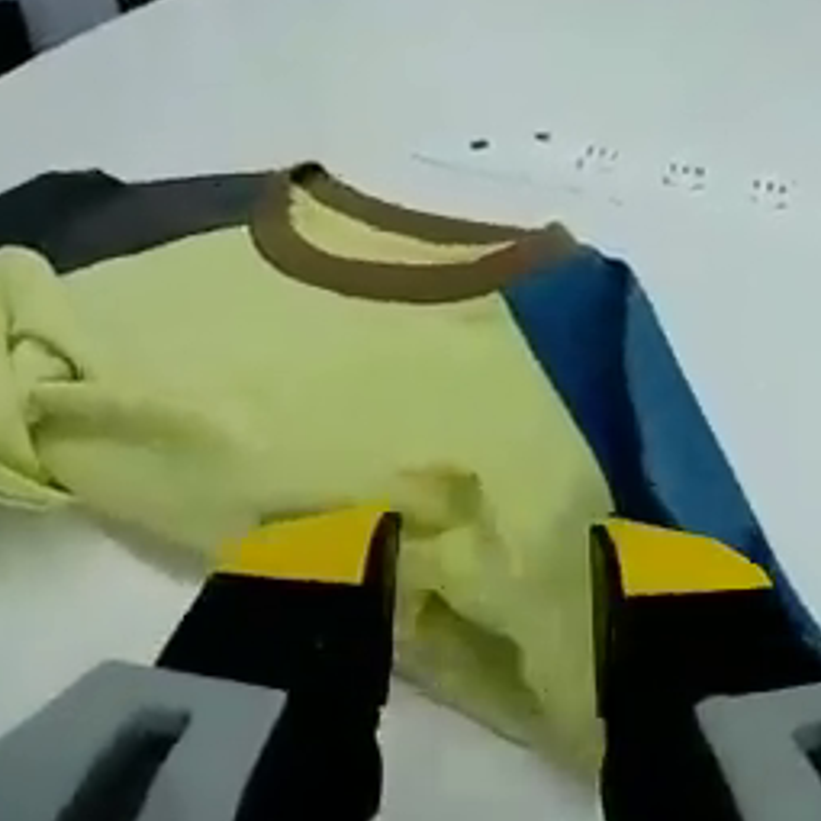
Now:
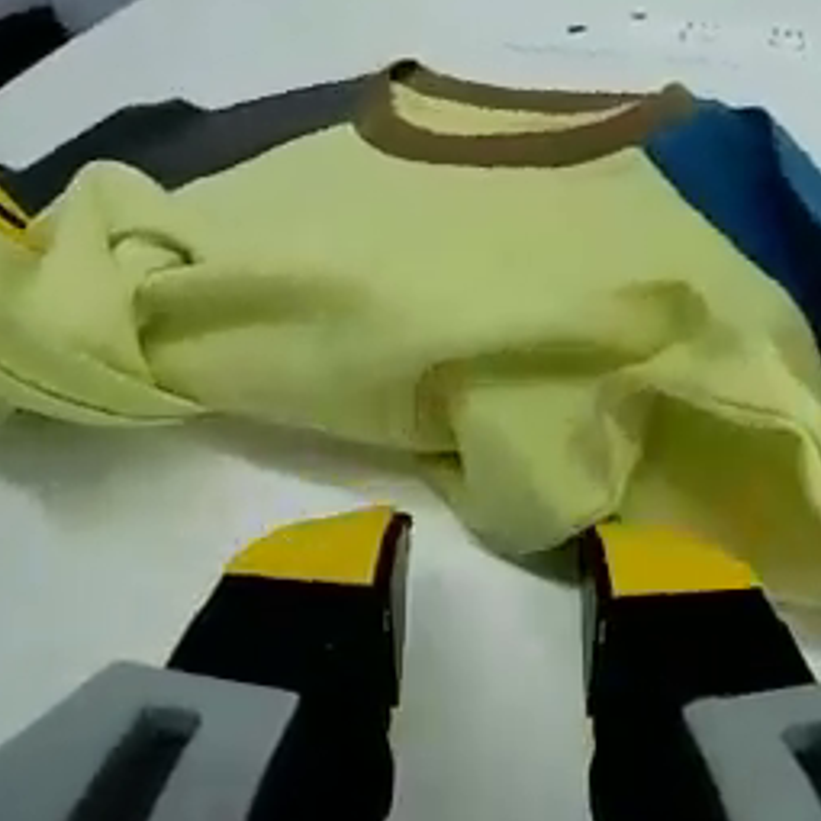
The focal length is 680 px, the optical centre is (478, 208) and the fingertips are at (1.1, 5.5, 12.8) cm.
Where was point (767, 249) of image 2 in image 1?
[594, 420]
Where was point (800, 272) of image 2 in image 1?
[616, 448]
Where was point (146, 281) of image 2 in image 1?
[37, 387]
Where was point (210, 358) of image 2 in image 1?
[88, 462]
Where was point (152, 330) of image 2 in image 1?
[42, 426]
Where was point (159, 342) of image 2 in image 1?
[48, 438]
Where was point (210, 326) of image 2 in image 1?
[93, 430]
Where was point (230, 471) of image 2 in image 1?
[113, 555]
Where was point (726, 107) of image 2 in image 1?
[597, 255]
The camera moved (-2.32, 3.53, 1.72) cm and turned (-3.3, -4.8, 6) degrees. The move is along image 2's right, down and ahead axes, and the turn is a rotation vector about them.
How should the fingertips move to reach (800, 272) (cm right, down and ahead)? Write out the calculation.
Match in image 1: (616, 448)
Lens distortion: too large to triangulate
Depth by eye ≈ 15.8 cm
Right of the camera ≈ 8.1 cm
Down from the camera ≈ 1.6 cm
From the fingertips = (right, down, depth) - fingertips = (8.1, 1.6, 15.8) - (1.1, 5.5, 12.8) = (7.0, -3.9, 3.0) cm
Between the fingers? no
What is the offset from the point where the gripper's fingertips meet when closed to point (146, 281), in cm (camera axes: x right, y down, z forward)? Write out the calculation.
Match in image 1: (37, 387)
Lens distortion: too large to triangulate
Depth by eye ≈ 15.7 cm
Right of the camera ≈ -8.4 cm
Down from the camera ≈ 1.8 cm
From the fingertips = (right, down, depth) - fingertips = (-8.4, 1.8, 15.7) - (1.1, 5.5, 12.8) = (-9.5, -3.7, 2.9) cm
Between the fingers? no
